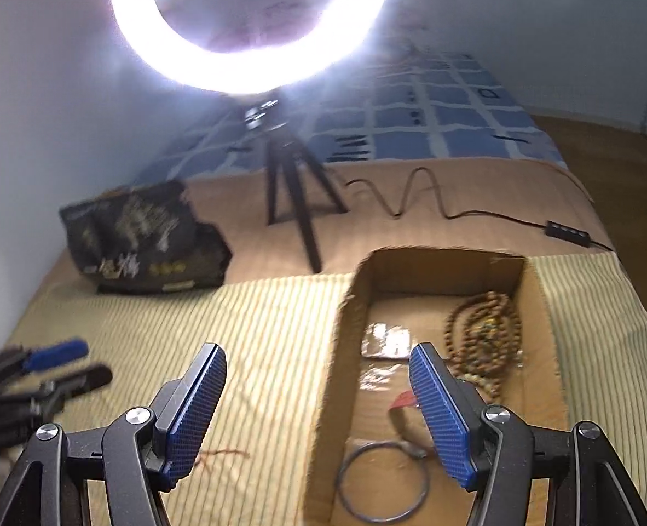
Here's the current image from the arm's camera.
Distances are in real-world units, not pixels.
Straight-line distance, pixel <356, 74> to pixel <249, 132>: forty-five centimetres.
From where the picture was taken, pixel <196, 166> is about seventy-one centimetres away.
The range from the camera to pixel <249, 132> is seventy-seven centimetres.
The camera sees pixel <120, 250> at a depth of thirty-nine centimetres.
